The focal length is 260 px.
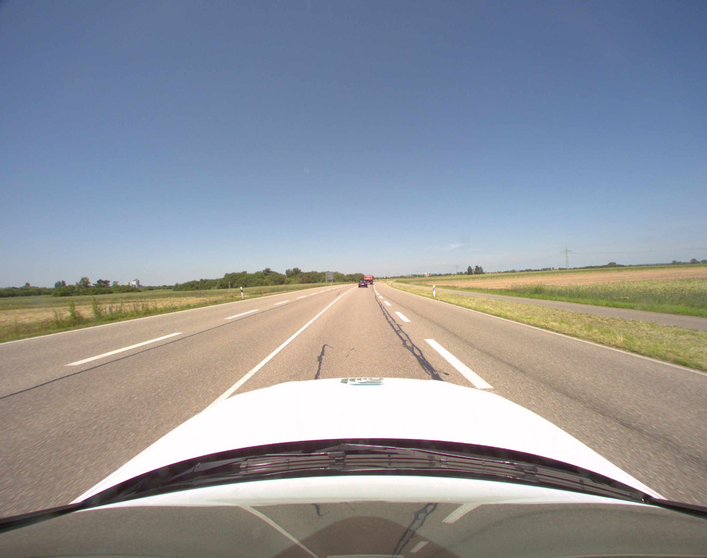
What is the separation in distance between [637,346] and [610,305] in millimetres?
9522

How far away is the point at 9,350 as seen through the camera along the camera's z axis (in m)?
6.09

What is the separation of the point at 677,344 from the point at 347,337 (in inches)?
323

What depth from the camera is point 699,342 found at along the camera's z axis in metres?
6.32

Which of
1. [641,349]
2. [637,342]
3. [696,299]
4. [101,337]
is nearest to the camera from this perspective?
[641,349]

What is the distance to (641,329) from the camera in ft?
25.3

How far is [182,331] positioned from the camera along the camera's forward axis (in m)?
8.25

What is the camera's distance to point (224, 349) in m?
5.91

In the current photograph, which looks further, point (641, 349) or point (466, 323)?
point (466, 323)

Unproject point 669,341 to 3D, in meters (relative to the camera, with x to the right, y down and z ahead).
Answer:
(7.83, 1.59, 6.67)

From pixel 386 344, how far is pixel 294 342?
2245 millimetres

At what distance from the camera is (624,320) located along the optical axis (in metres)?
8.74

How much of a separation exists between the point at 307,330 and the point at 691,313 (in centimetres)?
1386

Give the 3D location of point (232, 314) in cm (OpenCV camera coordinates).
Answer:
(-588, 169, 1237)

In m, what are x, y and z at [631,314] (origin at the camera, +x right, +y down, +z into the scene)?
(10.62, 1.42, 10.27)

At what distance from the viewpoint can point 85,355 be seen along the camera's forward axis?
18.6 ft

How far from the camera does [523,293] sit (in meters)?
21.2

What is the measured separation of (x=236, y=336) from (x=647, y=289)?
18.7 m

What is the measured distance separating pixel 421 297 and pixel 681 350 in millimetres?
16910

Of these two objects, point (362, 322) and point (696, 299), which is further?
point (696, 299)

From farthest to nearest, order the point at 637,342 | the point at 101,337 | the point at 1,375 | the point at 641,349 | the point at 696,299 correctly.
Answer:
1. the point at 696,299
2. the point at 101,337
3. the point at 637,342
4. the point at 641,349
5. the point at 1,375

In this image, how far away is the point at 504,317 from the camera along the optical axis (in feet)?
33.8

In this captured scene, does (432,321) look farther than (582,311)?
No
